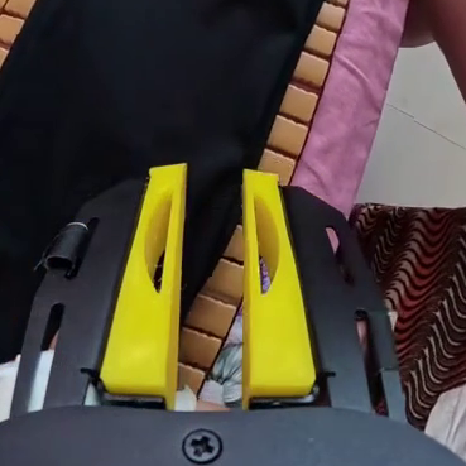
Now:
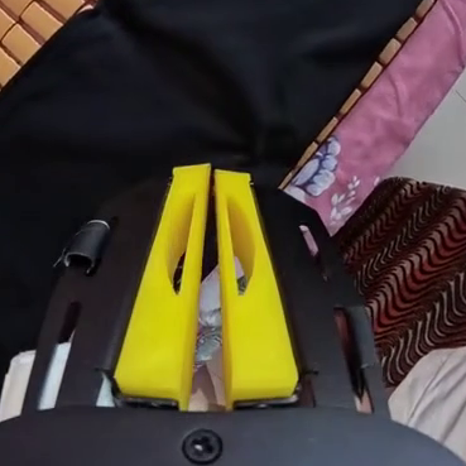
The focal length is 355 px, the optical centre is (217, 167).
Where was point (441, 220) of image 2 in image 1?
[405, 247]
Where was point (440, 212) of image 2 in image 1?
[401, 238]
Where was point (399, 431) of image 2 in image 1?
on the gripper
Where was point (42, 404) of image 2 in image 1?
on the gripper
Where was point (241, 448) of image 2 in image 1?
on the gripper
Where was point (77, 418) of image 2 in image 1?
on the gripper
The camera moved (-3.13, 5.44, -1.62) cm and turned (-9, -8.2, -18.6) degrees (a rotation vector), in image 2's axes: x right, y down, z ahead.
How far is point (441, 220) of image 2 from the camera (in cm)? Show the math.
Match in image 1: (405, 247)
Lens distortion: too large to triangulate
Estimated depth ≈ 42.3 cm
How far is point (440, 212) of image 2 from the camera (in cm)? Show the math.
Match in image 1: (401, 238)
Lens distortion: too large to triangulate
Estimated depth ≈ 43.7 cm
